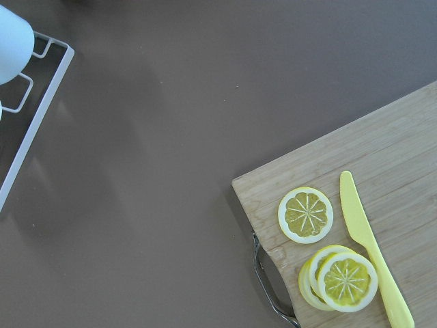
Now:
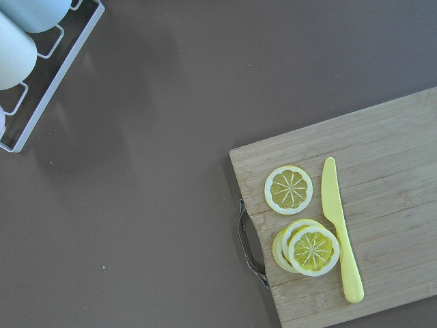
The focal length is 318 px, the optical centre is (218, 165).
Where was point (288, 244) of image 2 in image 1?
[317, 278]
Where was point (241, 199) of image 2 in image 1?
[253, 234]
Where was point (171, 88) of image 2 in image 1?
[157, 123]
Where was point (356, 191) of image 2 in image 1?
[381, 205]
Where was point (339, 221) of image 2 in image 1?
[370, 241]
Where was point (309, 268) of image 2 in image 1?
[346, 303]
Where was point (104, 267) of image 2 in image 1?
out of view
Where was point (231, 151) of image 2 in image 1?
[233, 181]
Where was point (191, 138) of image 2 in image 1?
[187, 174]
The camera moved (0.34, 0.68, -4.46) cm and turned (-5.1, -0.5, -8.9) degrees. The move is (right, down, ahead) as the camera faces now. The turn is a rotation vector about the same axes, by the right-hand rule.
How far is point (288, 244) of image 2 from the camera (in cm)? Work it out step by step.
Match in image 1: (317, 278)
Lens distortion: small
With the camera's turn undone = (317, 278) rotated by (5.1, 0.5, 8.9) degrees = (301, 261)
Disparity in y = 261 - 244 = 17 px
Pixels from centre = 261 - 165 = 96 px
Depth = (focal length * move down - pixels from centre * move ahead) / disparity = (318 * 0.68 - 96 * (-4.46)) / 17 = (216.24 - (-428.16)) / 17 = 644.4 / 17 = 37.9 cm
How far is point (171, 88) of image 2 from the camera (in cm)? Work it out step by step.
Match in image 1: (157, 123)
Lens distortion: small
With the camera's turn undone = (157, 123) rotated by (5.1, 0.5, 8.9) degrees = (168, 85)
Disparity in x = 168 - 171 = -3 px, too small to triangulate
Depth ≈ 41.6 cm
